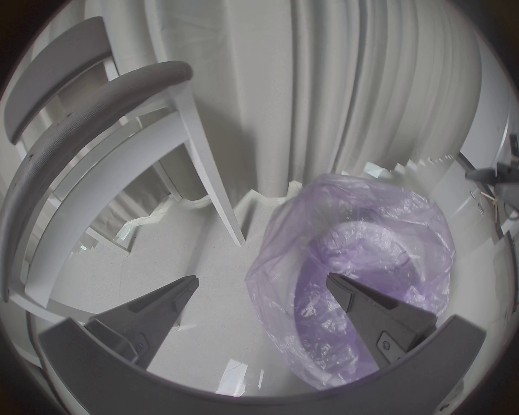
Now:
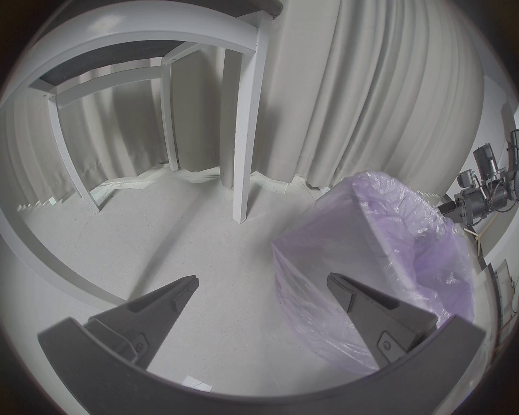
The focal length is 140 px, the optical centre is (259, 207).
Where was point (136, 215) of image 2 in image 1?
[159, 252]
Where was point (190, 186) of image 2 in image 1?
[196, 214]
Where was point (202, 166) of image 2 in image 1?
[199, 195]
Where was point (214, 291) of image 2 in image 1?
[229, 304]
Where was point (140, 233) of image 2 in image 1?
[167, 267]
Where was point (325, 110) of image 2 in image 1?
[304, 115]
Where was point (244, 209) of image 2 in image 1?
[239, 233]
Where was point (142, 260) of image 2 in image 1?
hidden
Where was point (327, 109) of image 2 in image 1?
[305, 114]
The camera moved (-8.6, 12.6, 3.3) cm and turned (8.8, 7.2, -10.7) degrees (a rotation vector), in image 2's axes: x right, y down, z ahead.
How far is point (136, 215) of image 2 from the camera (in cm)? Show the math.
In image 1: (159, 252)
Lens distortion: too large to triangulate
Estimated depth ≈ 33.2 cm
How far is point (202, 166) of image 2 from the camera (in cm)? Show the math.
In image 1: (199, 195)
Lens distortion: small
Without the rotation = (199, 195) rotated by (-8.8, -7.2, 10.7) degrees = (179, 203)
Disparity in y = 203 - 166 = 37 px
Pixels from centre = 203 - 207 = -4 px
Depth = (focal length × move down - pixels from centre × move ahead) / disparity = (140 × 12.6 - (-4) × 3.3) / 37 = (1764 - (-13.2)) / 37 = 1777.2 / 37 = 48.0 cm
